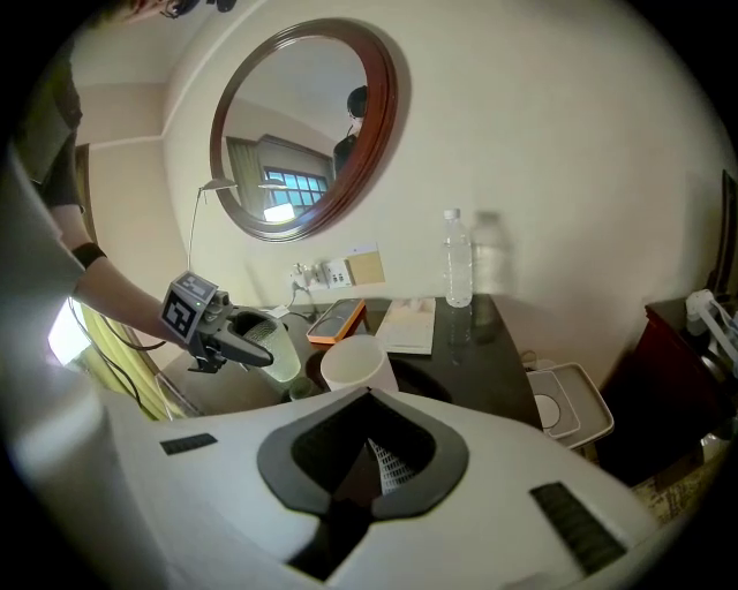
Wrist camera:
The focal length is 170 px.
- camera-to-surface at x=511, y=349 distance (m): 0.25
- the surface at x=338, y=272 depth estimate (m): 0.54
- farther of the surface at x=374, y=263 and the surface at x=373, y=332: surface at x=374, y=263
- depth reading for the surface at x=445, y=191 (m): 0.35
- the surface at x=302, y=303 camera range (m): 0.67
